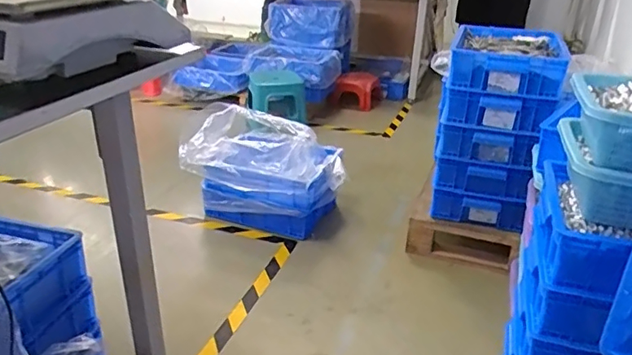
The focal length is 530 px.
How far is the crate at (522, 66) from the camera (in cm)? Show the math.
Endpoints: (450, 54), (568, 66)
Physical size ~ 35.5 cm
Apparent size = sqrt((568 - 450)**2 + (66 - 54)**2) = 119 px
Distance = focal length * physical size / apparent size = 530 * 35.5 / 119 = 158.1 cm
